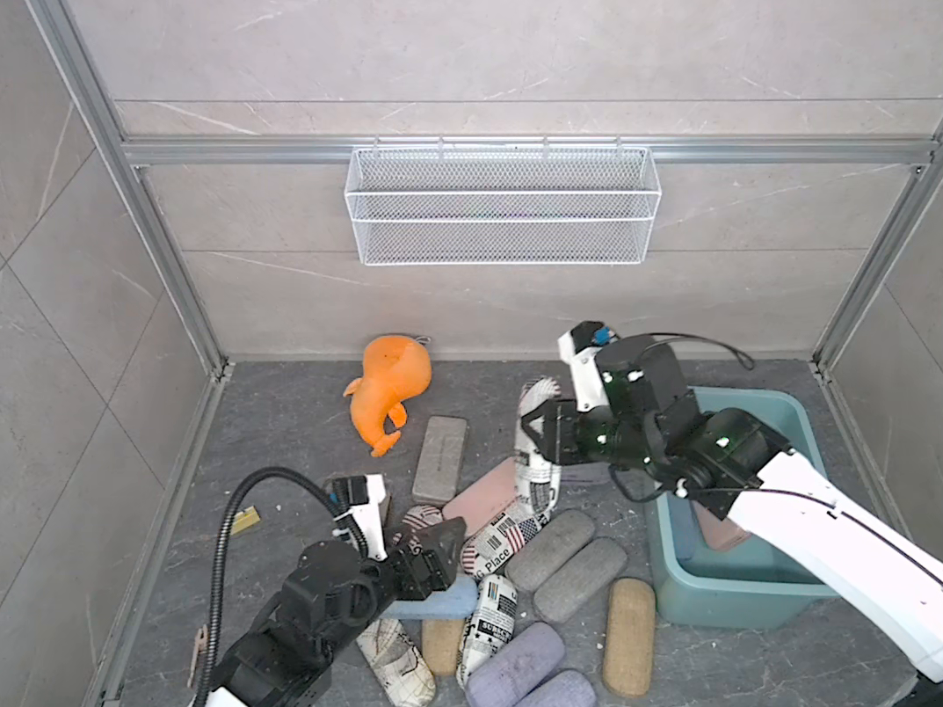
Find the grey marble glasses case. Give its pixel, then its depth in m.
(447, 435), 1.082 m
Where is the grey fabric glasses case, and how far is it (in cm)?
(590, 572), 91.6 cm
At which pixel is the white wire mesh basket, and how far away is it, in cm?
(406, 212), 90.1 cm
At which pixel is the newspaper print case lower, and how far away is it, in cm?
(494, 623), 86.0 cm
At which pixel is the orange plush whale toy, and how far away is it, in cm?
(395, 369), 111.4 cm
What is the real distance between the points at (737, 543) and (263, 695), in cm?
69.6
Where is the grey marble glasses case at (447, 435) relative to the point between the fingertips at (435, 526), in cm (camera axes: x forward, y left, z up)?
31.7, 0.8, 9.7
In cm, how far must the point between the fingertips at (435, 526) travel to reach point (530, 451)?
14.9
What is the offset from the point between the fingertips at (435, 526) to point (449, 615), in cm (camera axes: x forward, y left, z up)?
8.6, -1.1, -13.3
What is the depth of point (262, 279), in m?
1.129
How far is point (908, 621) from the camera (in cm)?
44.7
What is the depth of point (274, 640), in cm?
60.8
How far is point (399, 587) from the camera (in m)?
0.674
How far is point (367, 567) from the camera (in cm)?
66.3
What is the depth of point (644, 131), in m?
0.930
